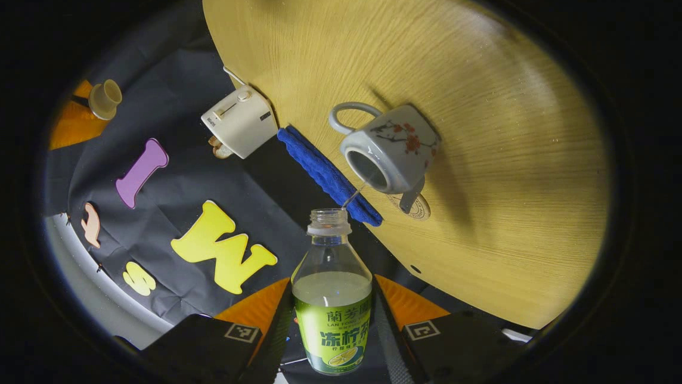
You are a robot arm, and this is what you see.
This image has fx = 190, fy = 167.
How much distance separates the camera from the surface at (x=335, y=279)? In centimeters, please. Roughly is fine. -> I'd say 11cm.
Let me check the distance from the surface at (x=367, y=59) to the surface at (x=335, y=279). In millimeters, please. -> Best guess: 170mm.
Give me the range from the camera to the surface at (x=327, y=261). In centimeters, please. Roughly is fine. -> Roughly 12cm from the viewpoint.
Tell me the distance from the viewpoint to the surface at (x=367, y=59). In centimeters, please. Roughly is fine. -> It's 10cm away.
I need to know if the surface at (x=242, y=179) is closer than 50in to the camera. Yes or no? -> yes
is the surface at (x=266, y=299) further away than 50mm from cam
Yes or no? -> yes
